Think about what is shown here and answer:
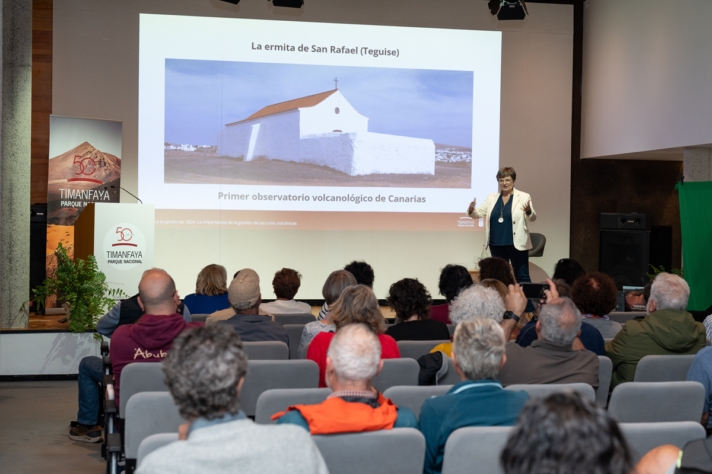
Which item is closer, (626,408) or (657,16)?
(626,408)

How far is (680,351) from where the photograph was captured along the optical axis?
2.96m

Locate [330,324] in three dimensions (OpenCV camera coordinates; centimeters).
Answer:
(-13, 45, 317)

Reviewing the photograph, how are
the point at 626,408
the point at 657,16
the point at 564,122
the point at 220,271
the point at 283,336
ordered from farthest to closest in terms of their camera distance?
the point at 564,122, the point at 657,16, the point at 220,271, the point at 283,336, the point at 626,408

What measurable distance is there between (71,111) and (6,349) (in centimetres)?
364

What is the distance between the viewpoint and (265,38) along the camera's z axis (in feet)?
26.0

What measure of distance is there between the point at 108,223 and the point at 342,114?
3.66 m

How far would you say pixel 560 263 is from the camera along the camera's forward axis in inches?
188

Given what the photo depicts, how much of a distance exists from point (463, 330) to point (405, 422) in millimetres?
340

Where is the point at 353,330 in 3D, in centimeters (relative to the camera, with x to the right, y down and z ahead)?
(-1, 28, 187)

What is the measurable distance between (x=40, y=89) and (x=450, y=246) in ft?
18.8

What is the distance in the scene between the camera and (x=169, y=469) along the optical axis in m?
1.22

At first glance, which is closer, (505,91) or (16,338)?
(16,338)

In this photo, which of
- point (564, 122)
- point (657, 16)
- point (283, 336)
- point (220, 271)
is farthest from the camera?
point (564, 122)

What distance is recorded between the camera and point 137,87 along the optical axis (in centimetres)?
769

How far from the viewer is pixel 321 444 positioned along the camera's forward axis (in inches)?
63.7

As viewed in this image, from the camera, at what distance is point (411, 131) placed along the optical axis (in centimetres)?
832

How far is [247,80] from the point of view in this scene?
26.0 feet

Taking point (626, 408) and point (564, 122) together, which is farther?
point (564, 122)

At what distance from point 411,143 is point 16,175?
470 cm

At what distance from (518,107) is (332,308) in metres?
6.50

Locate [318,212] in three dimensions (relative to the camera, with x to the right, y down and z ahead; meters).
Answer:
(-0.50, -0.32, 8.14)

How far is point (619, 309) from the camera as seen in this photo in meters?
6.27
